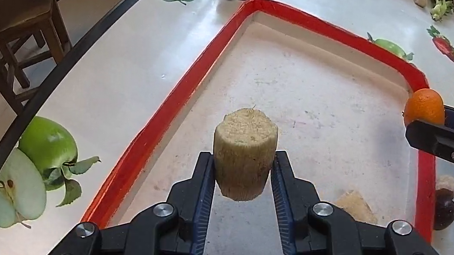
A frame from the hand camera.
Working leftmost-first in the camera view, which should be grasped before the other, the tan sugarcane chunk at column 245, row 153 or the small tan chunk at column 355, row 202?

the tan sugarcane chunk

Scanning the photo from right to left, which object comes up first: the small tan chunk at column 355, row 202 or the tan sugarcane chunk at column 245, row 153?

the small tan chunk

